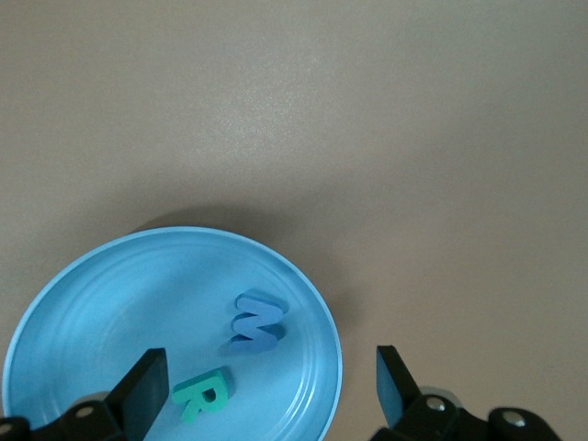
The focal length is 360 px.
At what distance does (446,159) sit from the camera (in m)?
0.254

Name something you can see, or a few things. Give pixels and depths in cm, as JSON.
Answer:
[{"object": "blue plate", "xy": [83, 303], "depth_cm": 21.6}]

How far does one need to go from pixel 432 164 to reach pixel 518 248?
0.329 feet

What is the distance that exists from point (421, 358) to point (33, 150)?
299mm

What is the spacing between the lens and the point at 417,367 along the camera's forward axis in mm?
273

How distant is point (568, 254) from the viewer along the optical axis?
0.283 metres

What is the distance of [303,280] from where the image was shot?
218mm

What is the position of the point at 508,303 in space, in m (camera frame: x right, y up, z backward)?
(0.169, -0.065, -0.280)

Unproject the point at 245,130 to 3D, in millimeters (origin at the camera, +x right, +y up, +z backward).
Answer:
(-32, 59, -227)

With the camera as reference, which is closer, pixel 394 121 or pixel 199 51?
pixel 199 51

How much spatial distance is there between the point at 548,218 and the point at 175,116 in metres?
0.285

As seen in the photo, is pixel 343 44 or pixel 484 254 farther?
pixel 484 254

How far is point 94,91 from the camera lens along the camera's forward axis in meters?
0.208

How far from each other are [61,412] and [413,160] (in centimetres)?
28.2

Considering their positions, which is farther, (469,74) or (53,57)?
(469,74)

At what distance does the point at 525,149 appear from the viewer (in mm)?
263

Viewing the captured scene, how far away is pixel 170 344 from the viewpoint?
0.762 ft

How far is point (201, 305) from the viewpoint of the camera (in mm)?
232
